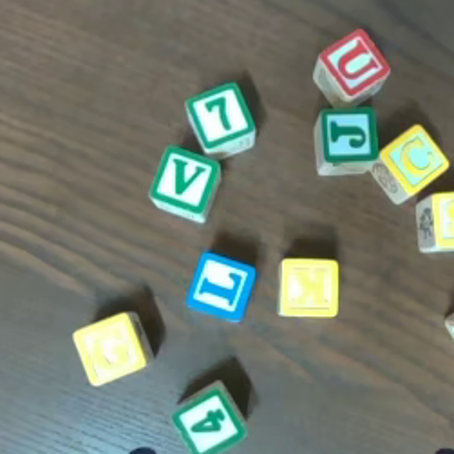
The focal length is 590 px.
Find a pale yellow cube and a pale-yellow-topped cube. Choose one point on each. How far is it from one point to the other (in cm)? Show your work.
Pale yellow cube: pixel (415, 163), depth: about 32.1 cm
Pale-yellow-topped cube: pixel (310, 275), depth: about 31.2 cm
Difference in the image plane: about 8.4 cm
Depth difference = 32.1 - 31.2 = 0.9 cm
Straight-line distance = sqrt(difference in the image plane^2 + depth difference^2) = sqrt(8.4^2 + 0.9^2) = 8.4 cm
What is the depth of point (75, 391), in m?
0.328
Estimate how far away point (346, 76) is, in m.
0.321
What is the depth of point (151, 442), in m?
0.330
